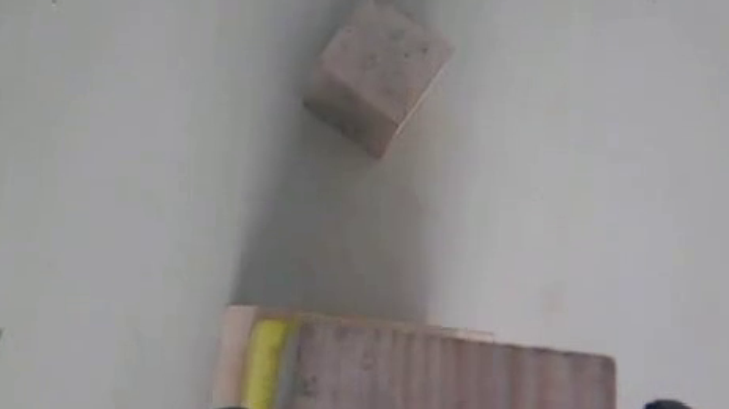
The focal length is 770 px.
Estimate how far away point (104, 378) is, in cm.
28.1
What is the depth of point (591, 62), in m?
0.366
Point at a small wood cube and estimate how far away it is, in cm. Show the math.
Position in the image: (377, 68)
Opposite edges: (337, 127), (410, 21)
Apparent span = √((410 - 337)² + (127 - 21)²) = 129 px
True span ≈ 5.2 cm
Depth = focal length · true span / apparent span = 770 · 5.2 / 129 = 31.0 cm
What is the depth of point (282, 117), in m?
0.320
